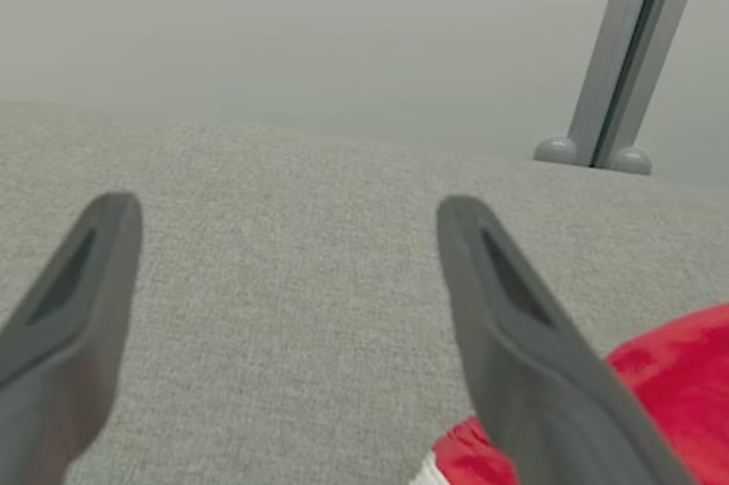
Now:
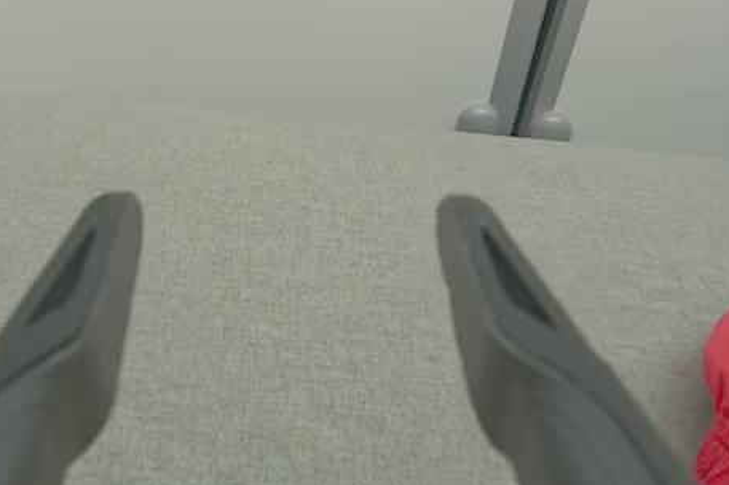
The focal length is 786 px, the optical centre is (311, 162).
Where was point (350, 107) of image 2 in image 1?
[428, 134]
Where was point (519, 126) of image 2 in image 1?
[597, 159]
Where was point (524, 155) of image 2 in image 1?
[612, 187]
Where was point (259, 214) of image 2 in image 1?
[359, 231]
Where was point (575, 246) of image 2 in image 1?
[667, 276]
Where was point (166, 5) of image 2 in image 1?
[256, 30]
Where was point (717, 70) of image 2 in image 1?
out of view
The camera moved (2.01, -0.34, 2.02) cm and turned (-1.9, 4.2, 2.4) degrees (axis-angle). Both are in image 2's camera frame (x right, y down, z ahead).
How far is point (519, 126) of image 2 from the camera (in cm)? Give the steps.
Match in image 1: (597, 159)
Lens distortion: small
With the camera's turn undone = (597, 159) rotated by (1.9, -4.2, -2.4) degrees = (533, 123)
Shift in x = 533 - 519 = 14 px
Pixels from centre = 533 - 311 = 222 px
Depth = (focal length * move right - pixels from centre * move ahead) / shift = (786 * 2.01 - 222 * 2.02) / 14 = (1579.86 - 448.44) / 14 = 1131.42 / 14 = 80.8 cm
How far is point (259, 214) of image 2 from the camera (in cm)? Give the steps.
Match in image 1: (359, 231)
Lens distortion: small
With the camera's turn undone = (359, 231) rotated by (1.9, -4.2, -2.4) degrees = (304, 204)
Shift in x = 304 - 259 = 45 px
Pixels from centre = 304 - 311 = -7 px
Depth = (focal length * move right - pixels from centre * move ahead) / shift = (786 * 2.01 - (-7) * 2.02) / 45 = (1579.86 - (-14.14)) / 45 = 1594 / 45 = 35.4 cm
